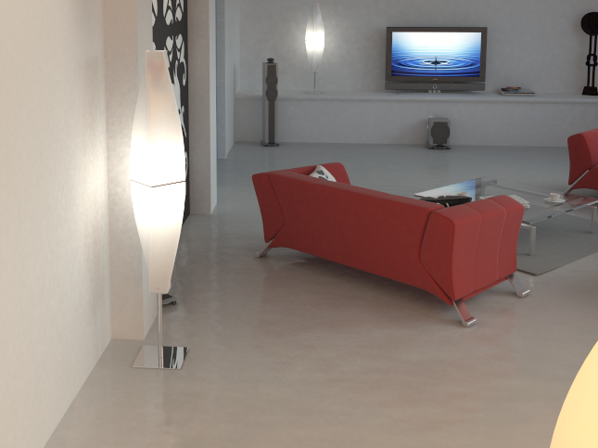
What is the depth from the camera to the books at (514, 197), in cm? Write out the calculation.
Edges: (478, 197), (530, 206)
True size across the line of sight ≈ 44.8 cm
Apparent size = √((530 - 478)² + (206 - 197)²) = 53 px
Focal length ≈ 820 px
Distance from the camera = focal length × true size / apparent size = 820 × 44.8 / 53 = 693.1 cm
